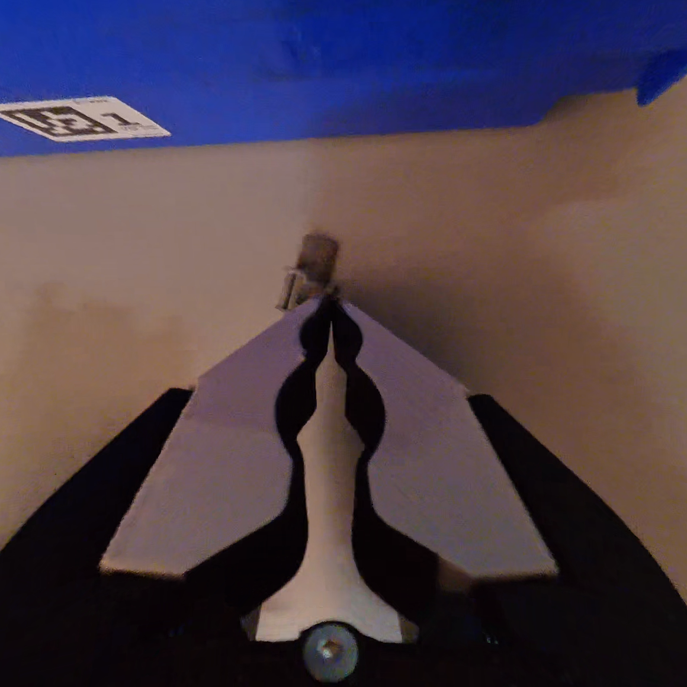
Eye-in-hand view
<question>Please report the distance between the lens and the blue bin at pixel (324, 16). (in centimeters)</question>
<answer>8.0 centimeters.</answer>
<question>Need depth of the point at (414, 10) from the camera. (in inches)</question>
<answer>3.1 inches.</answer>
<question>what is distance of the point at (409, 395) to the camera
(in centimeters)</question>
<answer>9.5 centimeters.</answer>
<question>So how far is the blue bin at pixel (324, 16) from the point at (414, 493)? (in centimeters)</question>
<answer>7.9 centimeters.</answer>
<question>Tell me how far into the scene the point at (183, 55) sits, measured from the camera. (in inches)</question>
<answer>3.7 inches.</answer>
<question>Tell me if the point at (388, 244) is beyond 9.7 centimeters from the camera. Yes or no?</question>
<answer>Yes.</answer>
